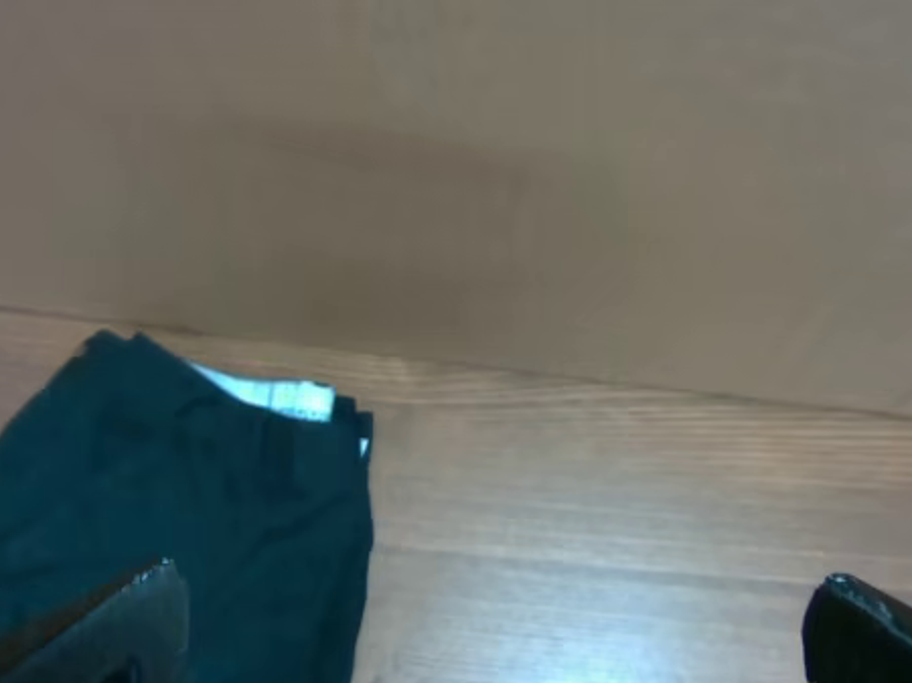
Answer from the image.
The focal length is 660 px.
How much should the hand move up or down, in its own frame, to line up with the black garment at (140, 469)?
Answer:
Down 187 mm
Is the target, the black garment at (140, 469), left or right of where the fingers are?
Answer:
Left
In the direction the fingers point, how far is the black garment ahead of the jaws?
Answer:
Approximately 298 mm
